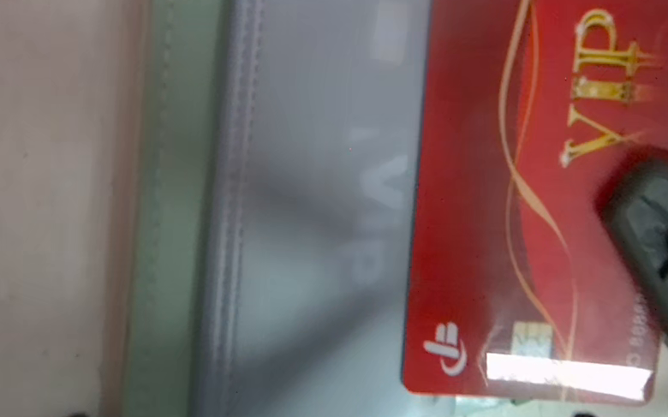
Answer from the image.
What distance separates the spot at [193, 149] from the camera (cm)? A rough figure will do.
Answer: The spot at [193, 149] sits about 10 cm away.
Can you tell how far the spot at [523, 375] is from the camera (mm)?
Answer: Roughly 132 mm from the viewpoint.
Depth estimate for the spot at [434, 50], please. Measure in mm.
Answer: Around 119 mm.
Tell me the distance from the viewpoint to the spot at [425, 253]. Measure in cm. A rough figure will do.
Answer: Roughly 13 cm from the viewpoint.
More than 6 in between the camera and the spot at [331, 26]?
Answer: no
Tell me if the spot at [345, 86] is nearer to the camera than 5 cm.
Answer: no
